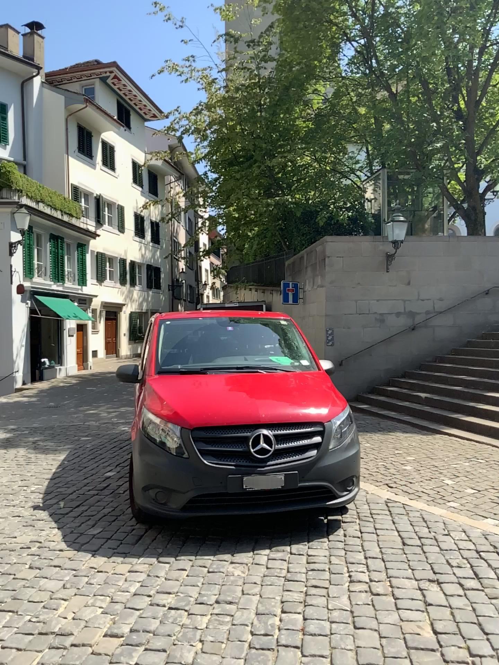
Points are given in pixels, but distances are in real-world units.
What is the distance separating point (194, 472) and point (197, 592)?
951mm

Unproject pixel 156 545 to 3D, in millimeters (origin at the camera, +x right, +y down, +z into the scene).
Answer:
(-699, 1588, 4086)

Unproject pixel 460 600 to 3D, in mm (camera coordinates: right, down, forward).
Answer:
(1200, 1545, 3170)

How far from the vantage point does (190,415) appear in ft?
13.5

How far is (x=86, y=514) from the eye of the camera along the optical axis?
15.1 ft

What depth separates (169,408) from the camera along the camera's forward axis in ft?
13.9

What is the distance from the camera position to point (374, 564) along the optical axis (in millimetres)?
3621

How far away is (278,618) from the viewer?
297cm

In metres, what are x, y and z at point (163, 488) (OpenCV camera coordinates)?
(-0.67, 1.23, 4.30)

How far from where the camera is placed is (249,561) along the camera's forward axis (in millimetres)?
3766

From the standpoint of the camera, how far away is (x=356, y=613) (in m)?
3.01

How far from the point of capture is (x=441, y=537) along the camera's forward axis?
160 inches

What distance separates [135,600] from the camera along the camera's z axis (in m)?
3.17

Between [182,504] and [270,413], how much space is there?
1032 mm
